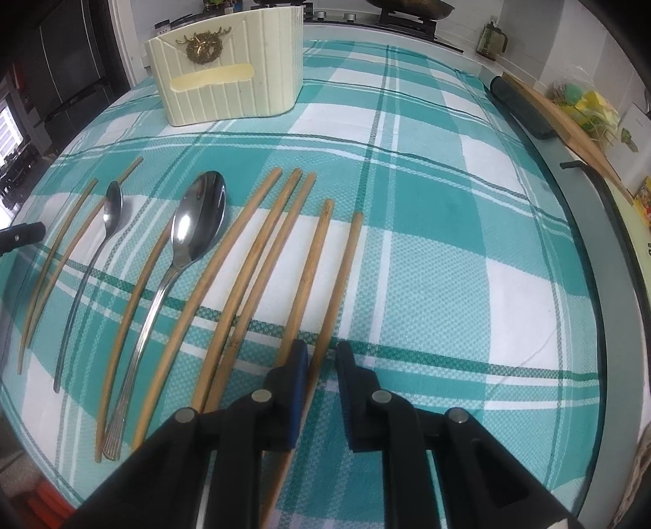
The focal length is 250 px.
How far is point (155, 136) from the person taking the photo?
219 millimetres

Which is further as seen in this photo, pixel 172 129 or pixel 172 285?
pixel 172 129

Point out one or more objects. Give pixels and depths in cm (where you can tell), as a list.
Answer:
- dark roll (518, 107)
- small spoon (112, 206): 14.0 cm
- wooden board (571, 133)
- large spoon (198, 219): 13.8 cm
- pan (407, 5)

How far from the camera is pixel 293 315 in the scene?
0.129m

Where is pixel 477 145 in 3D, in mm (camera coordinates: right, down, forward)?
(176, -142, 230)

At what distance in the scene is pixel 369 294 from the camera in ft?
0.448

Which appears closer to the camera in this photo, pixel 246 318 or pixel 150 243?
pixel 246 318

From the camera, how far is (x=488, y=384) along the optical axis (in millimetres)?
111

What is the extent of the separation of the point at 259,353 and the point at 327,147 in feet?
0.559

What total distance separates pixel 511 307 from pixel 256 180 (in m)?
0.204

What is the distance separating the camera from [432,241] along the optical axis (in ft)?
0.513

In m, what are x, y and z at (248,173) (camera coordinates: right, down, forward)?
(-0.059, -0.071, 0.181)

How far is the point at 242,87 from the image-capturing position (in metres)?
0.193

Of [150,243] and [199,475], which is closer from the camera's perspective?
[199,475]

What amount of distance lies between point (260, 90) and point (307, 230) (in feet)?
0.544

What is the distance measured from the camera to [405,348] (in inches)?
4.80

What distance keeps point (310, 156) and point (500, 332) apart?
0.190m

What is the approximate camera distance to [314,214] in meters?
0.162
